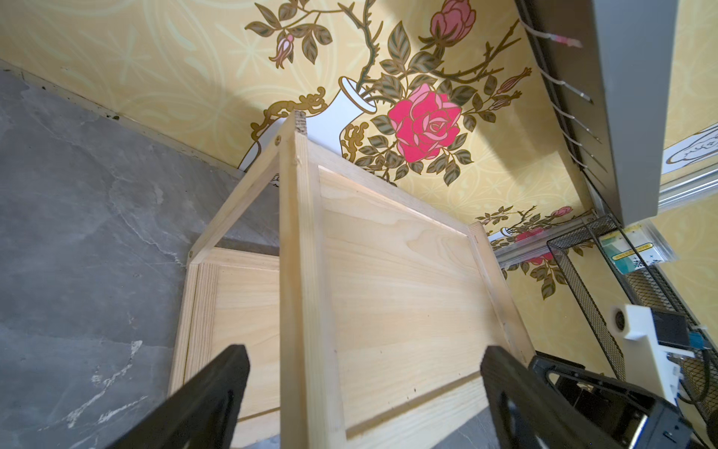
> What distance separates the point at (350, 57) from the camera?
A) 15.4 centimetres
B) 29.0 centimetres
B)
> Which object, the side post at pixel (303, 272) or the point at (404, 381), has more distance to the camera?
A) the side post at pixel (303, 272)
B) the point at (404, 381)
B)
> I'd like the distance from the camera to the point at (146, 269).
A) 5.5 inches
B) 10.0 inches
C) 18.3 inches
B)
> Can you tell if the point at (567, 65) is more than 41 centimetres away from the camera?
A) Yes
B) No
B)
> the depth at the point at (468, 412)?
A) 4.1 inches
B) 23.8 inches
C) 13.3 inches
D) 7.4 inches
D)
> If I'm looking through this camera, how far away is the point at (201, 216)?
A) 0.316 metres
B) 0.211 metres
A)
